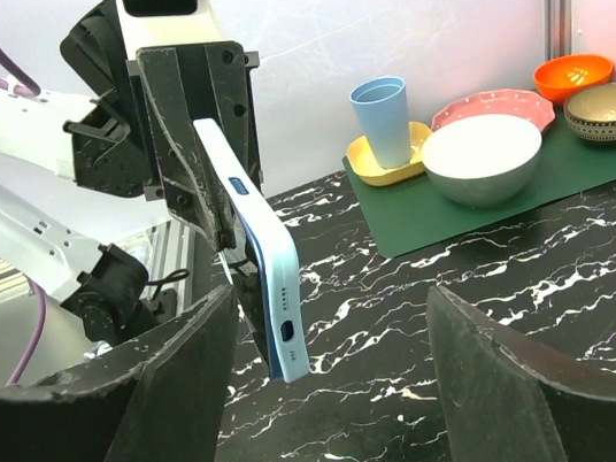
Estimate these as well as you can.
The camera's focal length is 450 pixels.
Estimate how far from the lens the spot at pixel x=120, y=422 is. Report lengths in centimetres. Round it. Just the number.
7

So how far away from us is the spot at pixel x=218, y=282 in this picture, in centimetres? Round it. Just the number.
67

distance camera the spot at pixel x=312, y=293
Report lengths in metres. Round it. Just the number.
0.59

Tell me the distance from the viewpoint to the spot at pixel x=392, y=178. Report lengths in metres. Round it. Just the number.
0.70

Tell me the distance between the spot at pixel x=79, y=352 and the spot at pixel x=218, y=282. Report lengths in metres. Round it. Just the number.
0.22

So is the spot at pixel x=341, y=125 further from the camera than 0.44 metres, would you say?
Yes

